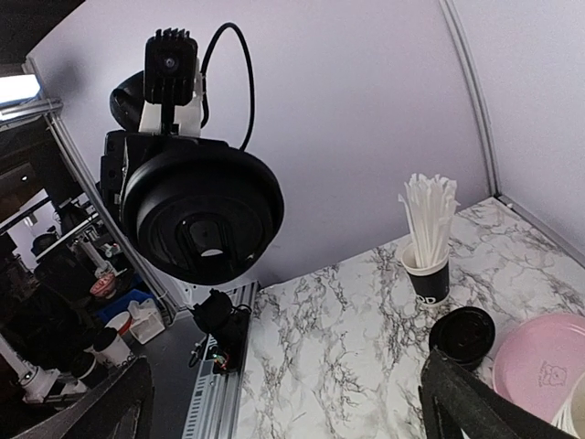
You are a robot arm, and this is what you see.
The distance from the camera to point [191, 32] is 24.5 inches.
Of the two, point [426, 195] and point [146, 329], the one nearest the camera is point [426, 195].
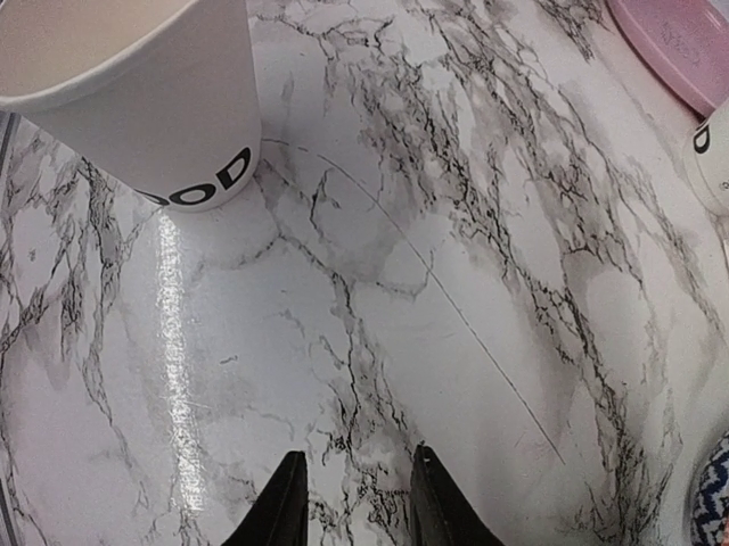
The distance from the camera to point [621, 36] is 8.5 inches.
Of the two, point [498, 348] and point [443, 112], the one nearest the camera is point [498, 348].
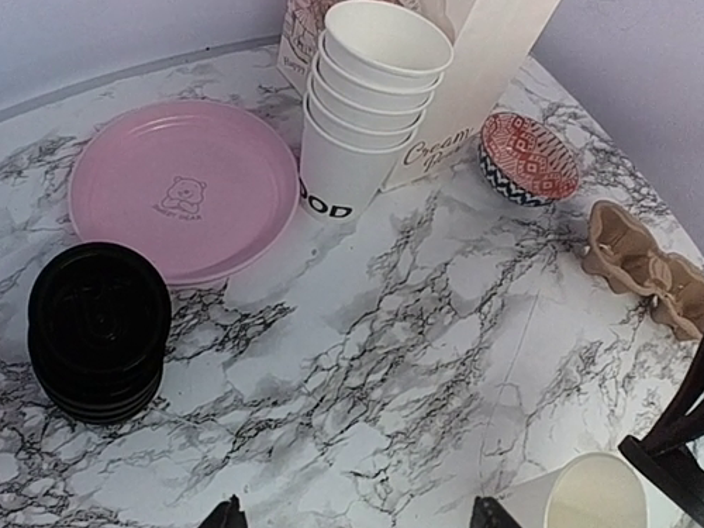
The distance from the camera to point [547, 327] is 16.7 inches.
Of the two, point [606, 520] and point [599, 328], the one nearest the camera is point [606, 520].
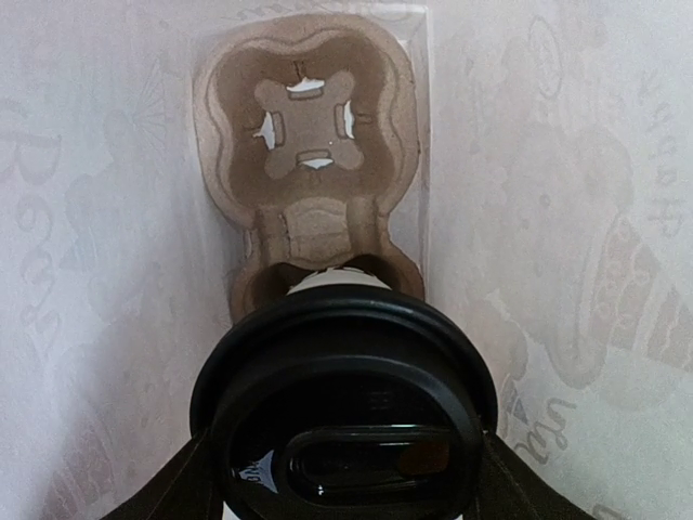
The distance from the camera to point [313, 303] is 3.3 inches.
